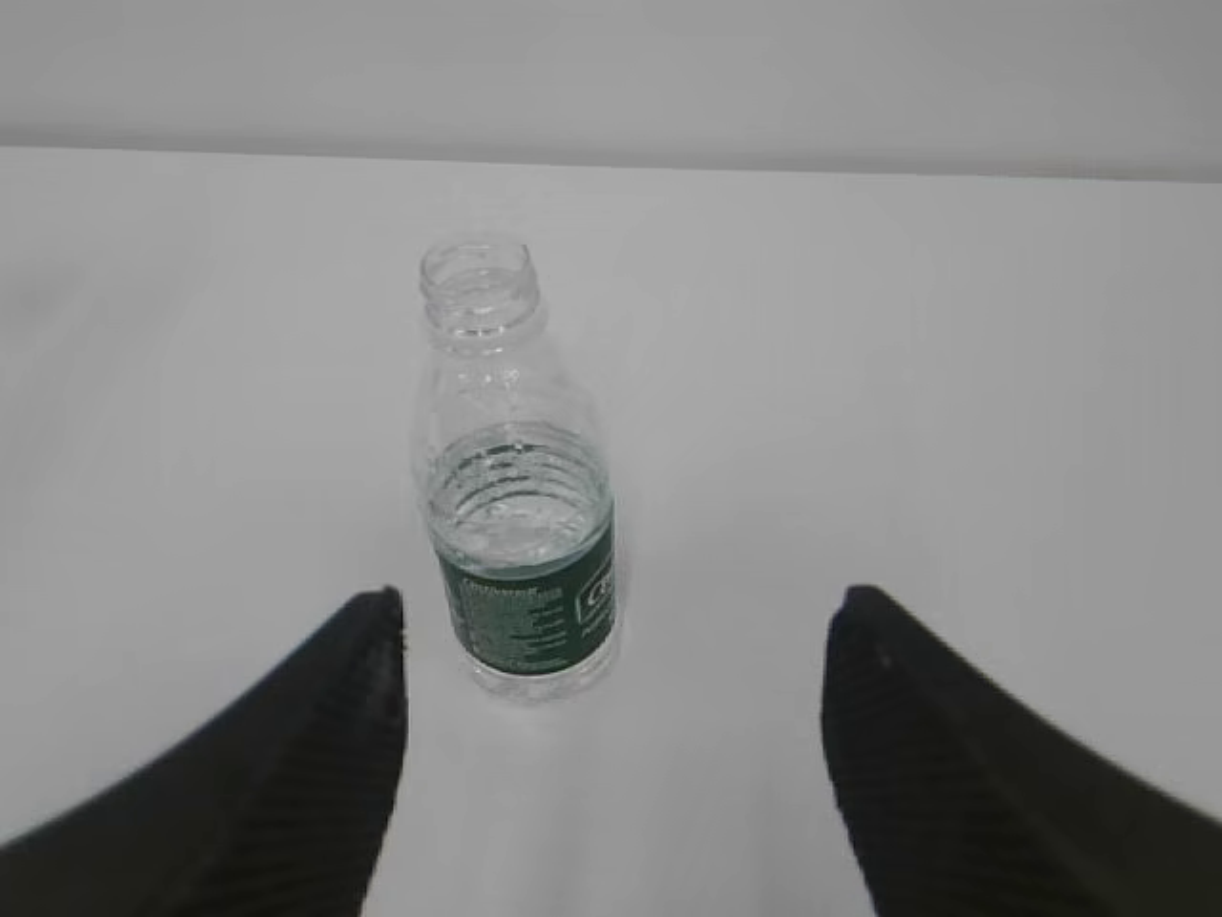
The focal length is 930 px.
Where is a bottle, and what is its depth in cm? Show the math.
Pixel: (510, 469)
Opposite edges: (418, 486), (599, 448)
Size in the image = sqrt((599 - 418)**2 + (486 - 448)**2) = 185 px
Real size ~ 5.4 cm
Distance from the camera = focal length * real size / size in the image = 930 * 5.4 / 185 = 27.1 cm
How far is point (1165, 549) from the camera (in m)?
0.37
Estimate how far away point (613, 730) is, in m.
0.33
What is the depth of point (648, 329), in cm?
47.8
